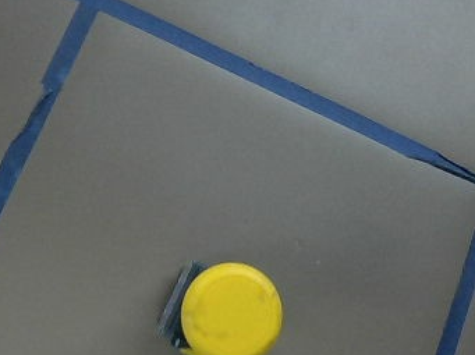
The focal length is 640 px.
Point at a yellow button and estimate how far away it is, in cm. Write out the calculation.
Pixel: (231, 308)
Endpoints: (181, 315), (282, 315)
Size in pixels = 282 − 181 = 101 px
Real size ≈ 3.8 cm
Depth = focal length × real size ÷ size in pixels = 640 × 3.8 ÷ 101 = 24.1 cm
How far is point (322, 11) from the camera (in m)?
0.349
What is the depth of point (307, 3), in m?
0.348
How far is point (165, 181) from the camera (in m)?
0.318
